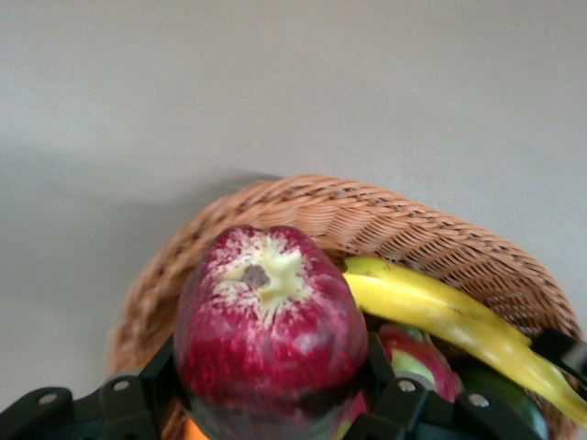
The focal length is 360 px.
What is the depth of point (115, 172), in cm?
23.8
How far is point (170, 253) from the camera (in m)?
0.188
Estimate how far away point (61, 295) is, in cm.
23.9
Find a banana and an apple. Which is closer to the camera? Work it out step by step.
Banana: at (388, 291), depth ≈ 21.4 cm
Apple: at (270, 339), depth ≈ 9.5 cm
Comparison: 9.5 < 21.4
Closer: apple
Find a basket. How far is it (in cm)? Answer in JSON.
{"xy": [353, 217], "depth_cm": 21.6}
